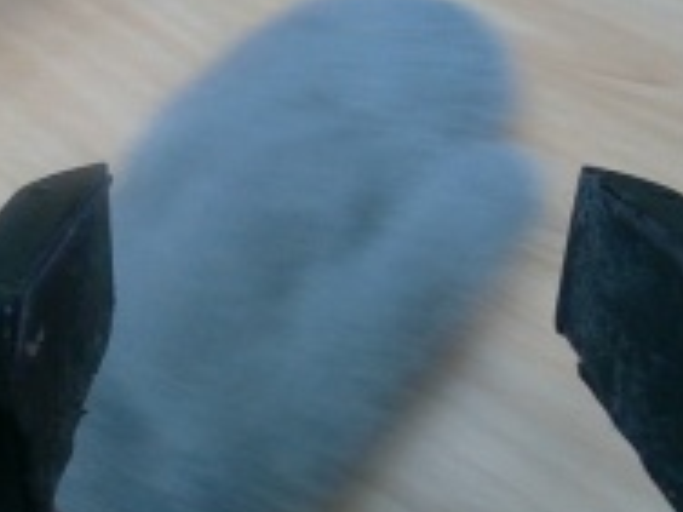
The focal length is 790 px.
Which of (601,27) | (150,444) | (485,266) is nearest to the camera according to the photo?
(150,444)

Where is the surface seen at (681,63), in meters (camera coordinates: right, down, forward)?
(0.113, -0.065, 0.271)

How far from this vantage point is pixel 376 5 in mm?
240

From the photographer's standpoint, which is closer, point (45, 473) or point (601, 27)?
point (45, 473)

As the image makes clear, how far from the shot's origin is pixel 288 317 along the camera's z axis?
176 millimetres

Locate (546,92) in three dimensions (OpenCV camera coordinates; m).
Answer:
(0.066, -0.053, 0.260)

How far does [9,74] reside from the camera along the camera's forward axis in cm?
25.8

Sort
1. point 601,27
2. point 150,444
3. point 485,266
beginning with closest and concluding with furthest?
point 150,444, point 485,266, point 601,27

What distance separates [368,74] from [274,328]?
83 mm

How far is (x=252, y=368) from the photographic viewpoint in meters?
0.17

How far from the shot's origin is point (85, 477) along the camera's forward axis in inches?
6.38

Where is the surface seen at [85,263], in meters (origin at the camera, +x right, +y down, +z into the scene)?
(-0.029, 0.001, 0.086)

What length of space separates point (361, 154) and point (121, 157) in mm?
82

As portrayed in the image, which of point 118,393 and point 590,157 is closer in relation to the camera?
point 118,393

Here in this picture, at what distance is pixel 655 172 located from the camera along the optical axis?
0.796 ft

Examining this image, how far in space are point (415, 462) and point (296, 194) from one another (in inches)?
2.68

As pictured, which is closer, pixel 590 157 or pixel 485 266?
pixel 485 266

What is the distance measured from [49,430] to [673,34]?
265 millimetres

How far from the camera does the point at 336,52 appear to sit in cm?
22.2

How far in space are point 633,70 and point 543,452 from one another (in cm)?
14.0

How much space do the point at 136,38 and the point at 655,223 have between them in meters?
0.23

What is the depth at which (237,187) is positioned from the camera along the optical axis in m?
0.19

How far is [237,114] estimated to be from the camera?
0.20 m
